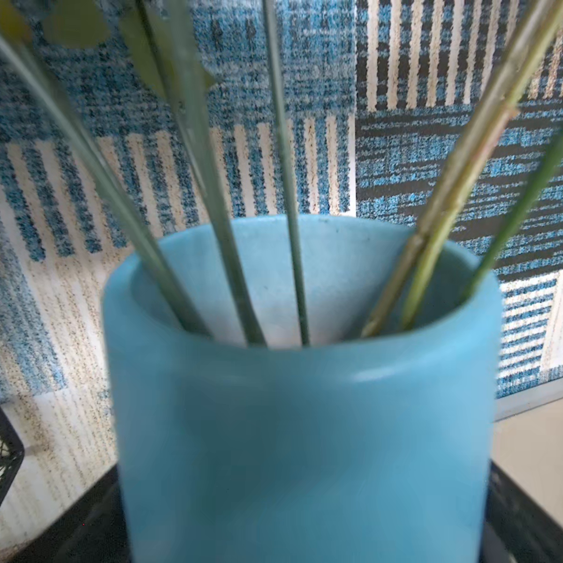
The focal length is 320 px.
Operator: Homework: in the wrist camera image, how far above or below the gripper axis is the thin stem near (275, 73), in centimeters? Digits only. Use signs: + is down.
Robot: -10.2
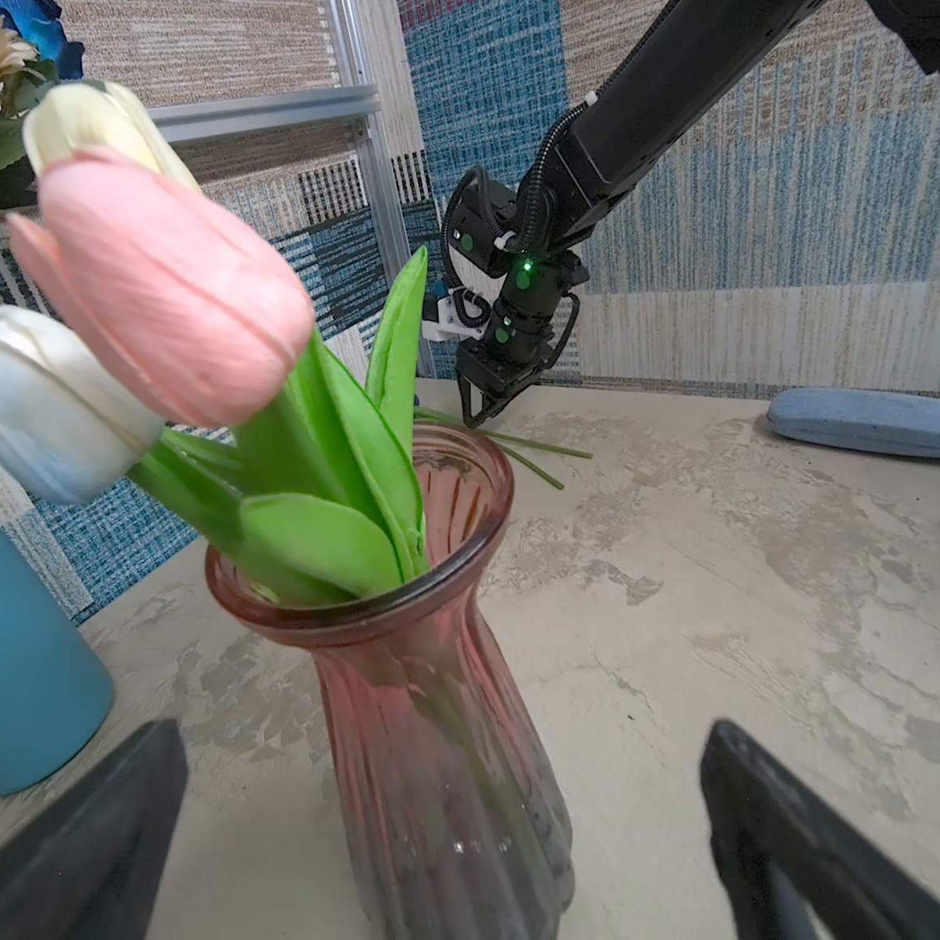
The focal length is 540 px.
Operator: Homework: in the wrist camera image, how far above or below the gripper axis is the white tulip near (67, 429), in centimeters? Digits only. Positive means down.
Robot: -3.9
